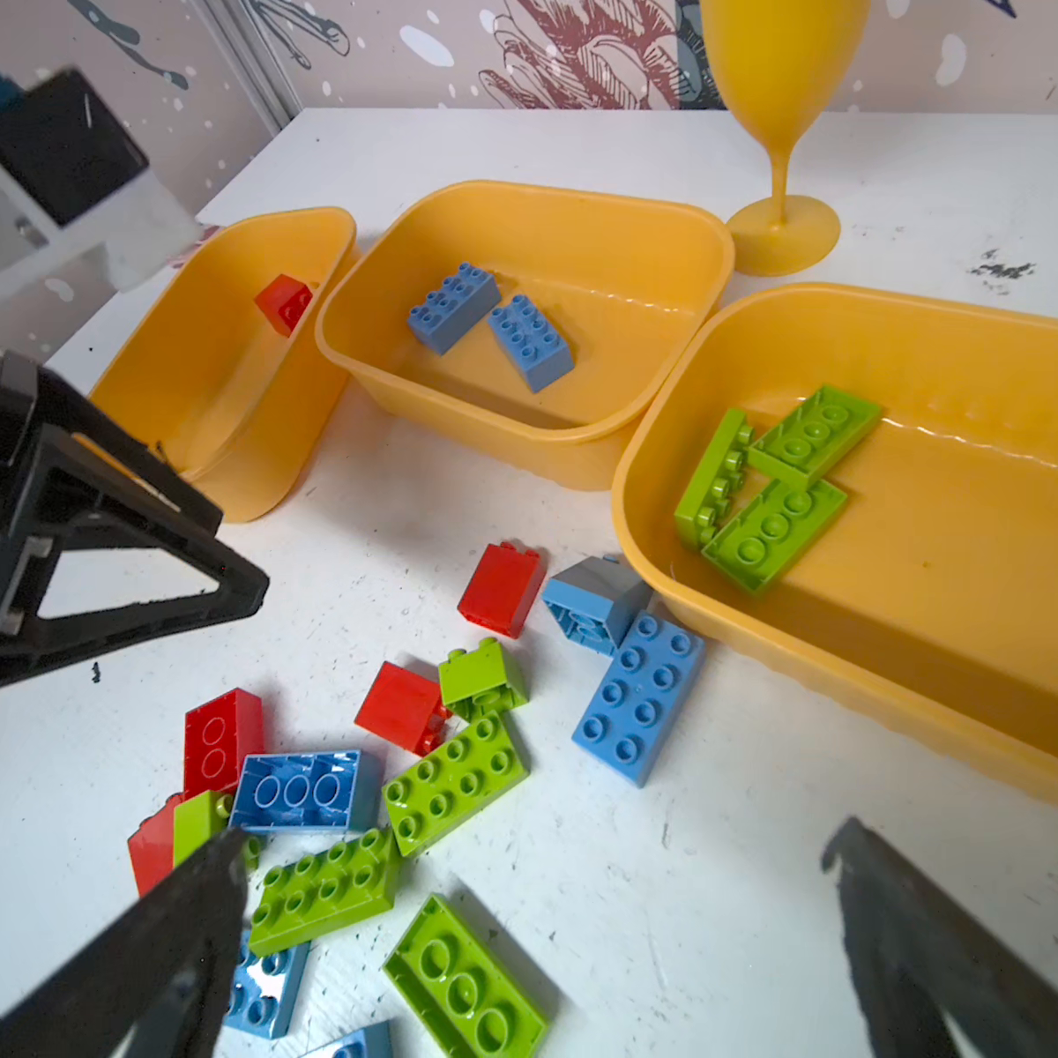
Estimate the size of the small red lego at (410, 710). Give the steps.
Physical span ~ 4.2 cm
Endpoints: (370, 690), (442, 727)
Apparent span = sqrt((442 - 370)**2 + (727 - 690)**2) = 81 px
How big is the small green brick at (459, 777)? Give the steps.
Physical span ~ 6.2 cm
Endpoints: (392, 826), (510, 741)
Apparent span = sqrt((510 - 392)**2 + (826 - 741)**2) = 145 px
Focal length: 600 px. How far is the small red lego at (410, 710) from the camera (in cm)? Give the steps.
Depth = focal length * physical span / apparent span = 600 * 4.2 / 81 = 31.1 cm
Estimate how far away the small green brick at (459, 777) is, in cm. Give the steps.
Depth = focal length * physical span / apparent span = 600 * 6.2 / 145 = 25.7 cm
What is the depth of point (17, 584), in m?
0.16
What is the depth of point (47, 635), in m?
0.17
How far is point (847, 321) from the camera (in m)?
0.28
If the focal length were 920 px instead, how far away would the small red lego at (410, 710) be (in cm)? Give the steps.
Depth = focal length * physical span / apparent span = 920 * 4.2 / 81 = 47.7 cm
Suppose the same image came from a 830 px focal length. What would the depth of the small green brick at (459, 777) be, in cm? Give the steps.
Depth = focal length * physical span / apparent span = 830 * 6.2 / 145 = 35.5 cm
